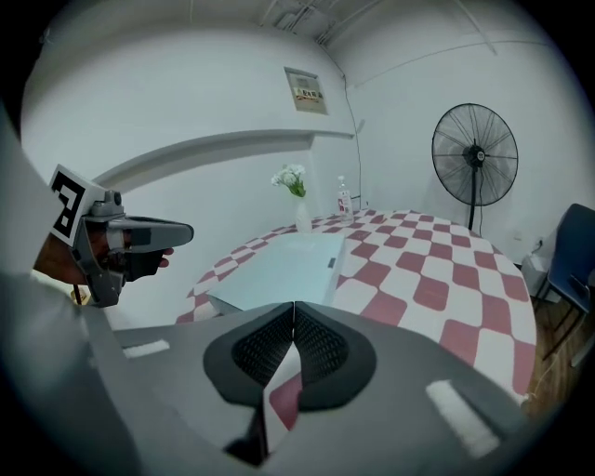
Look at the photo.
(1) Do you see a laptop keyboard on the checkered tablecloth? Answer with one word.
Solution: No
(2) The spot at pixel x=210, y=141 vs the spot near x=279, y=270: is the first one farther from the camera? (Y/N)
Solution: Y
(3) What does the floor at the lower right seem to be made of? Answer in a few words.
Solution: Brown wood or wood-look planks
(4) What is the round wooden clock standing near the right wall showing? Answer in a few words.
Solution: It's a black fan, not a clock.
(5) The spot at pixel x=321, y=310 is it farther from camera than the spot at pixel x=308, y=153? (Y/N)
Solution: N
